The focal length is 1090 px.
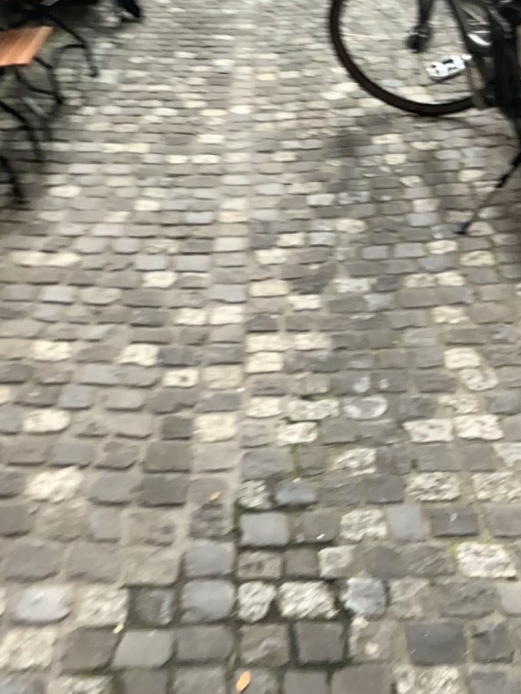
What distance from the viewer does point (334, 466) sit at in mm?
2314

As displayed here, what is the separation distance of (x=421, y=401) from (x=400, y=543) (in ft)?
1.61

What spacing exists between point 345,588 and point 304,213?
1715 mm

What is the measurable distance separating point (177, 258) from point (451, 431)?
1.14 metres

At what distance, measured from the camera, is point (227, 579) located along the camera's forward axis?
204 cm

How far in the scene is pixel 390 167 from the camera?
12.3 feet

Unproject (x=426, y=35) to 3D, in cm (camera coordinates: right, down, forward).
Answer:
(58, -110, 384)

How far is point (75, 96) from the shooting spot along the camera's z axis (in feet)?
14.7

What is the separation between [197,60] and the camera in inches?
193

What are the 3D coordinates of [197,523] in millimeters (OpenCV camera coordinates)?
(-126, 352, 2179)

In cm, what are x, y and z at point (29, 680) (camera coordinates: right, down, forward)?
(-39, 56, 182)

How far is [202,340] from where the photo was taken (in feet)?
9.17

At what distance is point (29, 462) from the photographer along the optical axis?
7.70 feet

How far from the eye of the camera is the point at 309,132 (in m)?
4.11

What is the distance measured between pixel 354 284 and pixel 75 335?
79 centimetres

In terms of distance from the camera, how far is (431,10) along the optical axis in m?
3.81
